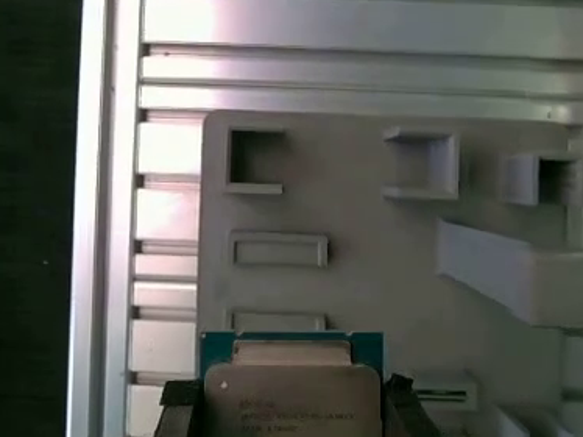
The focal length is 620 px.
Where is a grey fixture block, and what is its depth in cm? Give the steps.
Position in the image: (547, 287)
Opposite edges: (510, 310), (525, 242)
Span in pixels = sqrt((525 - 510)**2 + (310 - 242)**2) = 70 px
Physical span ~ 2.8 cm
Distance = focal length * physical span / span in pixels = 620 * 2.8 / 70 = 24.8 cm
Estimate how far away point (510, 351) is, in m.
0.365
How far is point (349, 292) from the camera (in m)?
0.366
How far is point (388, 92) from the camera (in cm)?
37.5
